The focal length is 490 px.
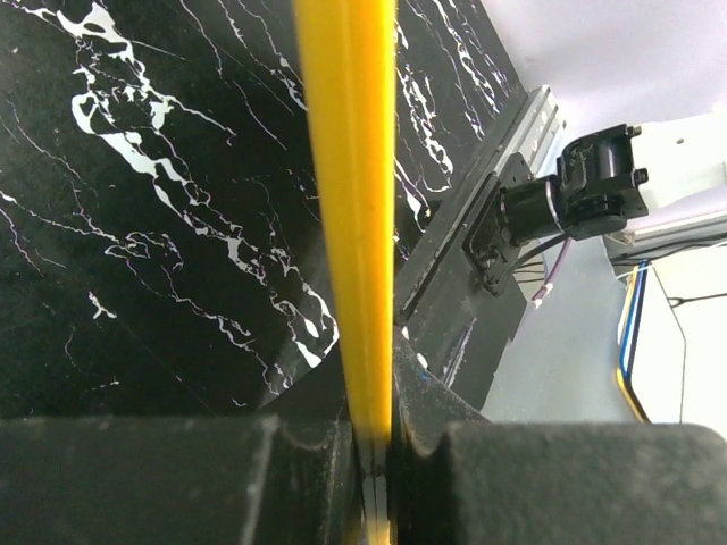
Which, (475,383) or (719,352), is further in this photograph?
(719,352)

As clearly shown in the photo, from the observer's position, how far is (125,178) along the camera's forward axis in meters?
0.255

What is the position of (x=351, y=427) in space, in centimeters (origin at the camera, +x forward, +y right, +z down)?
(7.8, -0.2, 2.5)

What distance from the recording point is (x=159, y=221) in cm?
26.3

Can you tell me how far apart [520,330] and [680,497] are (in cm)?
51.9

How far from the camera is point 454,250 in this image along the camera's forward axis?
46.2 centimetres

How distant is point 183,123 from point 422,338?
0.783 feet

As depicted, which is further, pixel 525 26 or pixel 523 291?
pixel 525 26

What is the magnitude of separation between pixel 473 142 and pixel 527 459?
21.13 inches

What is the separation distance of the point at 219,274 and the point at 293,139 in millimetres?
116

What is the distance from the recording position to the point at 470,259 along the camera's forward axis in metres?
0.476

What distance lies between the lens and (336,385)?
0.095 meters

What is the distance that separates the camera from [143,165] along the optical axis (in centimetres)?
26.3

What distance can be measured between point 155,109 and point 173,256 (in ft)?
0.271

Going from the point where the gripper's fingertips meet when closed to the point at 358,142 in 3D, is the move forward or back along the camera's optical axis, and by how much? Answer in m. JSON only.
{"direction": "back", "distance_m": 0.103}

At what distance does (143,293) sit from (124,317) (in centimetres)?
1.5

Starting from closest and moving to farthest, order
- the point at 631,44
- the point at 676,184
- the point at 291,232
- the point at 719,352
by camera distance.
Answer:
1. the point at 291,232
2. the point at 676,184
3. the point at 631,44
4. the point at 719,352

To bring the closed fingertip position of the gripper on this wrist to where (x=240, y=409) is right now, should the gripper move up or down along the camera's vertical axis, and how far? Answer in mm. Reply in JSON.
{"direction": "down", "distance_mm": 57}

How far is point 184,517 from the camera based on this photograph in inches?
1.17

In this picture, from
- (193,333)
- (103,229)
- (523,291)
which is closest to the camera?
(103,229)

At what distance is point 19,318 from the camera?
211 mm

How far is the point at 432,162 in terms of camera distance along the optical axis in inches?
18.33

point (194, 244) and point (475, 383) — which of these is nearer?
point (194, 244)

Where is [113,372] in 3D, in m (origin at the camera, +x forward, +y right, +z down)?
(0.232, -0.117, 0.047)

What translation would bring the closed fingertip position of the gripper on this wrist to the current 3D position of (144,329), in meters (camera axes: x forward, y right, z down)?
(0.098, -0.111, 0.009)

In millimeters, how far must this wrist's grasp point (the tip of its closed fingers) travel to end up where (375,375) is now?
78

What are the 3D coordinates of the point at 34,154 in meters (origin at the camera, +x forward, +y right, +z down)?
(0.228, -0.150, -0.054)
